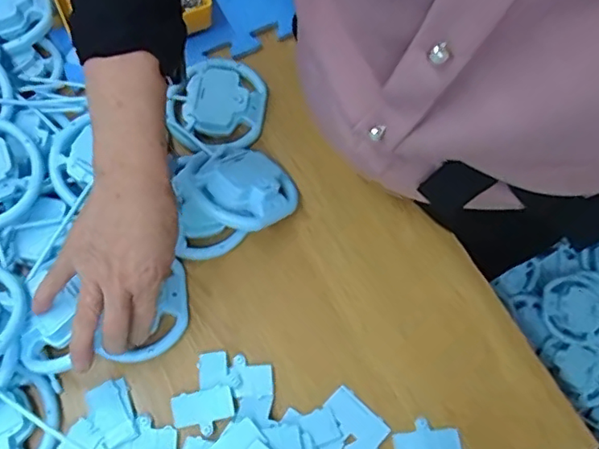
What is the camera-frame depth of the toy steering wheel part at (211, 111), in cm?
56.9
